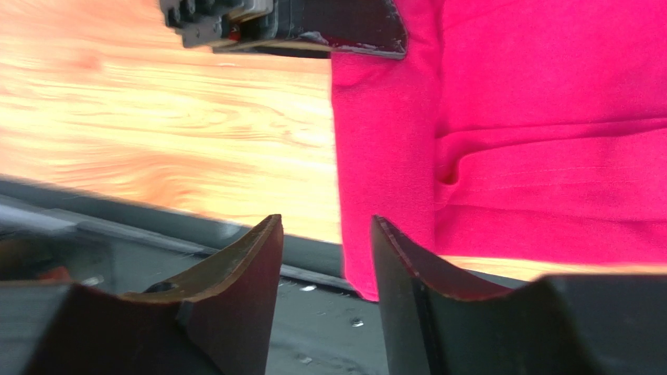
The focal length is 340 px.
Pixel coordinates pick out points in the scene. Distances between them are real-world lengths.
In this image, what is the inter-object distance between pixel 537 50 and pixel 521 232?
10.0 cm

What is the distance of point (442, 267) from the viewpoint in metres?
0.089

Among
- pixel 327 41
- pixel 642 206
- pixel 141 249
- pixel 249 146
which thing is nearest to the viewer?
pixel 327 41

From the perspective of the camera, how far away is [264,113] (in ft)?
0.772

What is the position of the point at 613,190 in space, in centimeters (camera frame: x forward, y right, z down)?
(17.5, 14.5, 0.2)

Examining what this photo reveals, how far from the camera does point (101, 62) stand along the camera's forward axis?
0.882ft

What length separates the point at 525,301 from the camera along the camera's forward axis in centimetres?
4.0

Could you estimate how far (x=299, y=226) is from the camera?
24.8 centimetres

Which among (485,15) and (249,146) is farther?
(249,146)

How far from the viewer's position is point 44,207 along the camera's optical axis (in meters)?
0.342

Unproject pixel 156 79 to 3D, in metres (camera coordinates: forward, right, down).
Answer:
(0.256, -0.136, -0.083)

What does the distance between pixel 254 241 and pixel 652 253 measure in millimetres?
207

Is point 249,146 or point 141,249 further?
point 141,249

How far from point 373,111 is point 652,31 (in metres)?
0.135

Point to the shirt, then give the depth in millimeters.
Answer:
[533, 125], 186 millimeters

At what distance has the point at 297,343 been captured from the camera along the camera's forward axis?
0.880 feet

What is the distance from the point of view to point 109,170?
0.966 ft

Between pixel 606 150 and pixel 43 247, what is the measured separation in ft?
1.515
